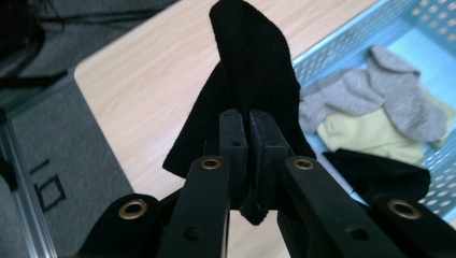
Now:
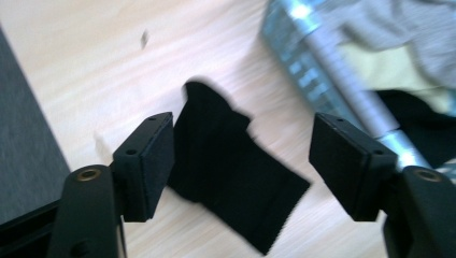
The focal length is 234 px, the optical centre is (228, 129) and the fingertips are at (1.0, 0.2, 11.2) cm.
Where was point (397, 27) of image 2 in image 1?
[371, 96]
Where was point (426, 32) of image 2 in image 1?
[395, 97]
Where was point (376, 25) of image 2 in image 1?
[356, 95]
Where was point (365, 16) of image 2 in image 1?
[345, 90]
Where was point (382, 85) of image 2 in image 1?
[364, 142]
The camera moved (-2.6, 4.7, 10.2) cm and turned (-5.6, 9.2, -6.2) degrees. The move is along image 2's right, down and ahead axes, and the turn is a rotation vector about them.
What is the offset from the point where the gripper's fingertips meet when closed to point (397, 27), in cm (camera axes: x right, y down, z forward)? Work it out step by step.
Match in image 1: (371, 96)
Lens distortion: small
With the camera's turn undone = (371, 96) rotated by (5.6, -9.2, 6.2) degrees = (329, 89)
Shift in x = 329 - 397 = -68 px
Pixels from centre = 329 - 228 = 101 px
Depth = (focal length * move right - pixels from centre * move ahead) / shift = (234 * (-2.6) - 101 * 10.2) / (-68) = (-608.4 - 1030.2) / (-68) = -1638.6 / (-68) = 24.1 cm
Right of the camera: about 17.6 cm
Down from the camera: about -10.6 cm
From the fingertips = (right, down, depth) - fingertips = (17.6, -10.6, 24.1) - (1.0, 0.2, 11.2) = (16.6, -10.8, 12.9) cm
Would closing now pinch that exact spot? no
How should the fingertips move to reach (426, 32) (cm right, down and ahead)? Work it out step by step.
Match in image 1: (395, 97)
Lens distortion: small
With the camera's turn undone = (395, 97) rotated by (5.6, -9.2, 6.2) degrees = (349, 92)
Shift in x = 349 - 426 = -77 px
Pixels from centre = 349 - 228 = 121 px
Depth = (focal length * move right - pixels from centre * move ahead) / shift = (234 * (-2.6) - 121 * 10.2) / (-77) = (-608.4 - 1234.2) / (-77) = -1842.6 / (-77) = 23.9 cm
Right of the camera: about 20.4 cm
Down from the camera: about -10.0 cm
From the fingertips = (right, down, depth) - fingertips = (20.4, -10.0, 23.9) - (1.0, 0.2, 11.2) = (19.4, -10.2, 12.7) cm
Would closing now pinch that exact spot? no
